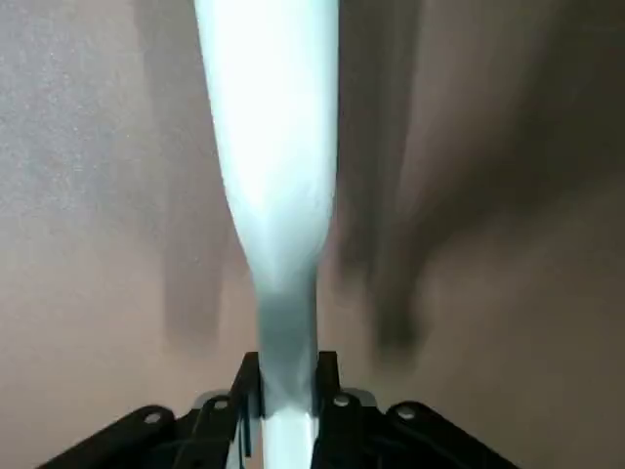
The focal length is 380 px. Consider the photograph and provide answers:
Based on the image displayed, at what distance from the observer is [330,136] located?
11.6 centimetres

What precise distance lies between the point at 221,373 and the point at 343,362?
78mm

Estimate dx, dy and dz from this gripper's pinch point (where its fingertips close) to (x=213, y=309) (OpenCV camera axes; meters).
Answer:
(-0.048, -0.013, 0.059)

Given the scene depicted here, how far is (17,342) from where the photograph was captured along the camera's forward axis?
0.725ft

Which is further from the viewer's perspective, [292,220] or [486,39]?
[486,39]

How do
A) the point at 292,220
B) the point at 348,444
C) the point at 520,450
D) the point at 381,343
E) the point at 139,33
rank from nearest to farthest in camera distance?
the point at 348,444
the point at 292,220
the point at 139,33
the point at 381,343
the point at 520,450

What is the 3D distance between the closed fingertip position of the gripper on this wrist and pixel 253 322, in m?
0.070

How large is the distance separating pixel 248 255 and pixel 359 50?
3.80 inches

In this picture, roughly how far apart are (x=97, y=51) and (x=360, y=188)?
12.6 cm

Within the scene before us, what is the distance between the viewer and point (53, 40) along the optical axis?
149mm

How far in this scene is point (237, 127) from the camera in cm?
10.8

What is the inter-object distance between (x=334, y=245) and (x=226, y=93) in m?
0.109

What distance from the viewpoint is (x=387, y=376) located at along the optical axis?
0.808ft

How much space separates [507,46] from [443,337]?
0.161 metres

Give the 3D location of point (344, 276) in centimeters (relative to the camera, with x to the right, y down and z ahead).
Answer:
(1.7, 2.2, 20.8)

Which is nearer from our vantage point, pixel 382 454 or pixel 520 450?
pixel 382 454

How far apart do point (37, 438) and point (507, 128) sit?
1.147 feet

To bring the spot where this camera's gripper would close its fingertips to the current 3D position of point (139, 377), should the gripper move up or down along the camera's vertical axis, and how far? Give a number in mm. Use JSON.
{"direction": "down", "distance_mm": 35}

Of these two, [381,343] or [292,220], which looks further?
[381,343]

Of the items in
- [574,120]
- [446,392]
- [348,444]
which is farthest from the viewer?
[446,392]

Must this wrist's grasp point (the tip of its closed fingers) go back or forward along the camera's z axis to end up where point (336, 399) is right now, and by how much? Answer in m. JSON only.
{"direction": "back", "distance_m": 0.047}

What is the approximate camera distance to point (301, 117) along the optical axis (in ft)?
0.352

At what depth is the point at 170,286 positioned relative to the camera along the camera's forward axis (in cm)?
20.6

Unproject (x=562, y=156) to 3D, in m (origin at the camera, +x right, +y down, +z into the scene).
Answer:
(0.119, -0.038, 0.180)

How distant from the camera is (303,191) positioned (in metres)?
0.115

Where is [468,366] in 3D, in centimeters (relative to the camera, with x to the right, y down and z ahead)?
(10.1, 8.5, 24.5)

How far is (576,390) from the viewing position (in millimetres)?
260
